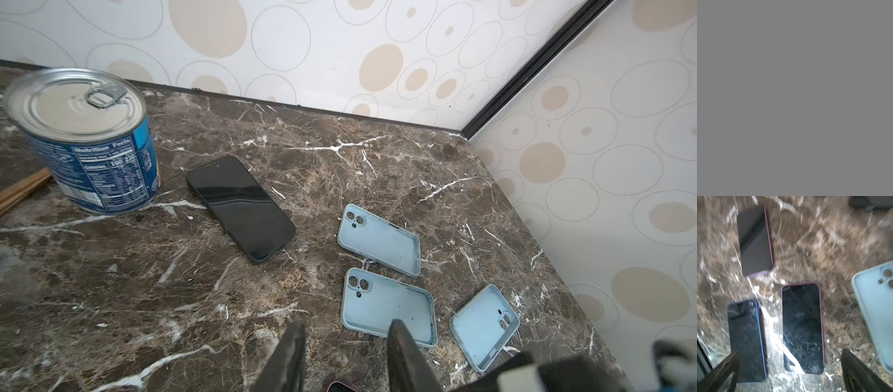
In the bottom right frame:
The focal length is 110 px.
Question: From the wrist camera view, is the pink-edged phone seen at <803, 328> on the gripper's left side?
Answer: no

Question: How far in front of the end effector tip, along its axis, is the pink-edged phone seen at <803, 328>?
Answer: 8.6 centimeters.

